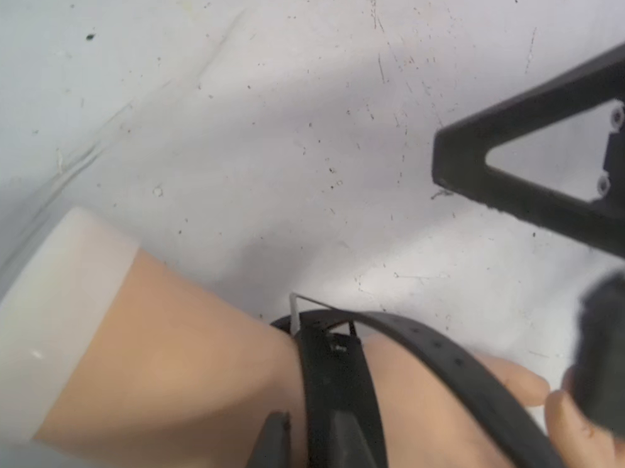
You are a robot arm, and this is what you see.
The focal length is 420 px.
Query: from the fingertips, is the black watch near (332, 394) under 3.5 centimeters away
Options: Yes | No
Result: Yes
